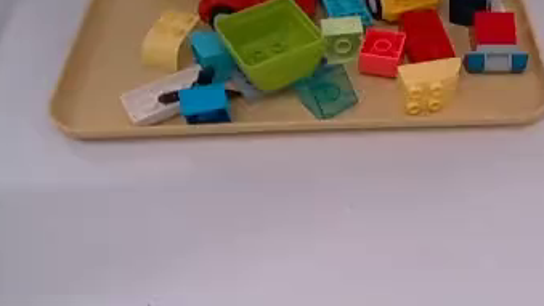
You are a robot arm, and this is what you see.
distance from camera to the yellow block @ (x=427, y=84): 45.6 centimetres
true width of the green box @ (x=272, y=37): 6.4 centimetres
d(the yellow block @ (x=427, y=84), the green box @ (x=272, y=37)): 13.1 centimetres
